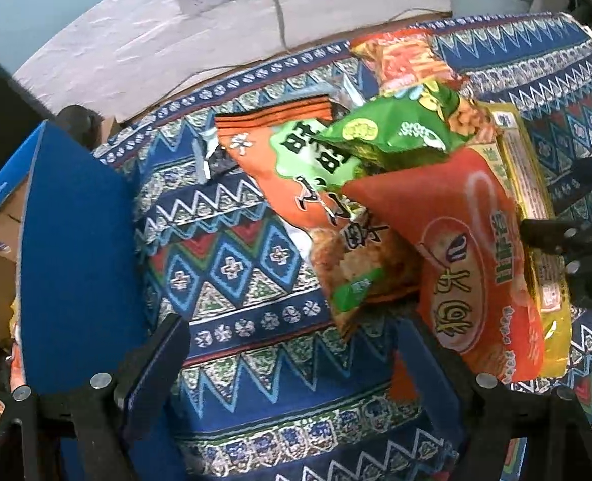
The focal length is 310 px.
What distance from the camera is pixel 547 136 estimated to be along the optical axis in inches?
8.02

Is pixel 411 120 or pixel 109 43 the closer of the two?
pixel 411 120

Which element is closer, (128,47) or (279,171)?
(279,171)

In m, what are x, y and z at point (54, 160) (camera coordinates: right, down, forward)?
(-0.166, -0.054, 0.159)

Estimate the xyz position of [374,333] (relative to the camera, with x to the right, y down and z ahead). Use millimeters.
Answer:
(49, 58, 184)

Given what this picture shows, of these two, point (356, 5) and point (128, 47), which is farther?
point (356, 5)

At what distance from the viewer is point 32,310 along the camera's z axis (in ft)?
0.350

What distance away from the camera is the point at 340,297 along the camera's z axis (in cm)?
16.0

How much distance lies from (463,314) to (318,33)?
87.1 cm

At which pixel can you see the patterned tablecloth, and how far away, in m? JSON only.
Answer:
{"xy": [244, 277], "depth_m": 0.202}

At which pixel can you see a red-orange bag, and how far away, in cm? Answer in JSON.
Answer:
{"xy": [405, 56], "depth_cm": 19.1}

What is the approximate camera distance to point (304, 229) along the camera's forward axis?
187mm

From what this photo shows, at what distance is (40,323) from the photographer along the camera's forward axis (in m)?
0.109

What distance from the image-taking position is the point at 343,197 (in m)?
0.169

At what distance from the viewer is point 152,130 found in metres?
0.249

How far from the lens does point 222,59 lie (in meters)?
0.735

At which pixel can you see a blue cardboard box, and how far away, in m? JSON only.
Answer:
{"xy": [74, 247], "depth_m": 0.157}

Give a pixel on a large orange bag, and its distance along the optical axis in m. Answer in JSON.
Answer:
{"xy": [471, 267], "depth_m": 0.119}

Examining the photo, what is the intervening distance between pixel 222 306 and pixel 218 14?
74.5 centimetres

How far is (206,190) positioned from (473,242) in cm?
18.3

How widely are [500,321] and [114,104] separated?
988mm

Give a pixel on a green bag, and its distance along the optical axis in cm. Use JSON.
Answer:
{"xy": [400, 131], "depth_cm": 14.0}
